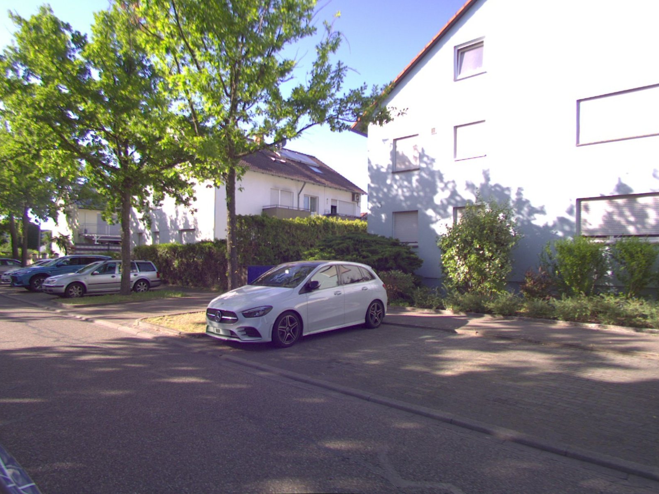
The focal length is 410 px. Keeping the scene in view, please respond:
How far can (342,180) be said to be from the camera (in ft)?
114

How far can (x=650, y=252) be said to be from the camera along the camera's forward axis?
9.89 m

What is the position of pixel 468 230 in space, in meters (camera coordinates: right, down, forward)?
(3.94, -0.45, 11.77)

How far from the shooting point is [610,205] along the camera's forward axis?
11325mm

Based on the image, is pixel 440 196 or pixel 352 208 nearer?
pixel 440 196

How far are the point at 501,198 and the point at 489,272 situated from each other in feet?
10.1

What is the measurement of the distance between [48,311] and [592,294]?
15831mm

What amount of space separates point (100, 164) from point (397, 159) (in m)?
11.2

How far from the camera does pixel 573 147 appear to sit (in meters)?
11.8

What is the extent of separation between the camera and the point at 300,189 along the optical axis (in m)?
28.7

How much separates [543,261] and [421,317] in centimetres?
444

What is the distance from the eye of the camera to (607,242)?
1079cm

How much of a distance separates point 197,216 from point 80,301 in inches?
419

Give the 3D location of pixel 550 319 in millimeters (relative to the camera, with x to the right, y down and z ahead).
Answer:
(5154, 1644, 9706)

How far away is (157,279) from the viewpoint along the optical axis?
17.8 metres

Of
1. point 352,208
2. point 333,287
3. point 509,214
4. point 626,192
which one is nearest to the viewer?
point 333,287

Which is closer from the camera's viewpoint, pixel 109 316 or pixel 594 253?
pixel 594 253

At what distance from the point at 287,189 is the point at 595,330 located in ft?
71.0

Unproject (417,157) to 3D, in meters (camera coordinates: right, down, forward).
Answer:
(3.18, -3.18, 15.07)

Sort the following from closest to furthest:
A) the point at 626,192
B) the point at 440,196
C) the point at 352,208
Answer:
the point at 626,192
the point at 440,196
the point at 352,208

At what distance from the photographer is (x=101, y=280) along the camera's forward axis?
16.0 m

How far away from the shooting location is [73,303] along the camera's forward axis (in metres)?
13.6

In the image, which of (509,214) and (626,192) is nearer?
(626,192)
